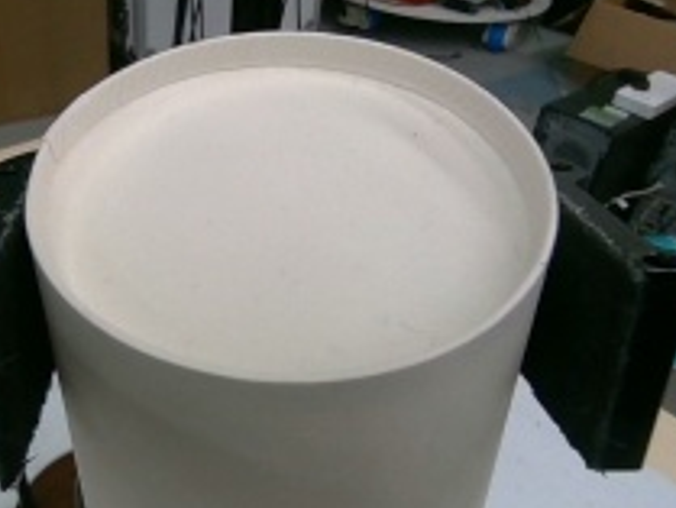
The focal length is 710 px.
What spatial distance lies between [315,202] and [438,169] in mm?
16

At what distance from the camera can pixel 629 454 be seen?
8.9cm

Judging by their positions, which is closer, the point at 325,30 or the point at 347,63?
the point at 347,63

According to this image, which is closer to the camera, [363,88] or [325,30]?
[363,88]

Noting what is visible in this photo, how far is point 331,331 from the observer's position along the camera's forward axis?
7.2 cm

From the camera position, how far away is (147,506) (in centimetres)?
7.9

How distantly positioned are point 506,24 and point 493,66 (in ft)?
0.88

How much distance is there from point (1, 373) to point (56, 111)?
84.80 inches

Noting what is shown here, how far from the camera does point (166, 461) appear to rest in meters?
0.07

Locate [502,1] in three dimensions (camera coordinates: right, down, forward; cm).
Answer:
(67.4, -105.7, 305.8)

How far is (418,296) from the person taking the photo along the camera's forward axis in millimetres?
76

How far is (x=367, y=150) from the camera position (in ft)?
0.30

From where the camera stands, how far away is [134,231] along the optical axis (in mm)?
78

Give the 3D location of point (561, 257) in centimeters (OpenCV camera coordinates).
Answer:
(2.6, 0.0, 9.1)

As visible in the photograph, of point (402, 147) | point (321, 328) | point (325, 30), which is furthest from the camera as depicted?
point (325, 30)

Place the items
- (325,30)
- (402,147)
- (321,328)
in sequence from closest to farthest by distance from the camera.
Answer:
(321,328)
(402,147)
(325,30)

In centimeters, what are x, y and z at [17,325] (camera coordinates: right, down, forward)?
(-3.7, 0.8, 7.8)

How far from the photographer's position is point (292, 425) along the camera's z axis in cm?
6.6

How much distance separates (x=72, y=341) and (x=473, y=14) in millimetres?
3049

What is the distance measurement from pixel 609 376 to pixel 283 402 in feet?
0.13

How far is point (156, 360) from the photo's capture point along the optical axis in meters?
0.06

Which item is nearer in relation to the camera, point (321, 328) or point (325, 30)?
point (321, 328)
